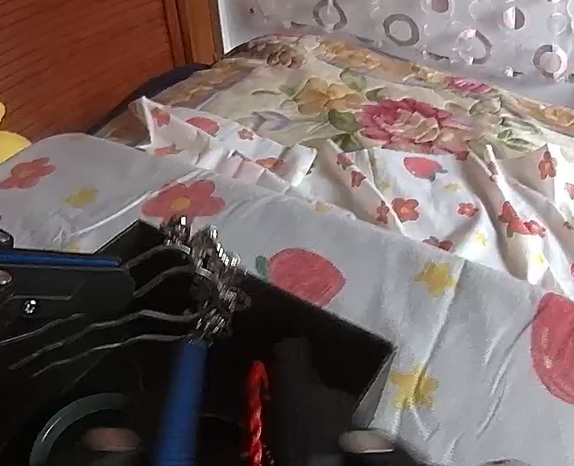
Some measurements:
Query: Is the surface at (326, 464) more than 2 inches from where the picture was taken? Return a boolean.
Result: True
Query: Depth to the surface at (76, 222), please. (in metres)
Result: 0.30 metres
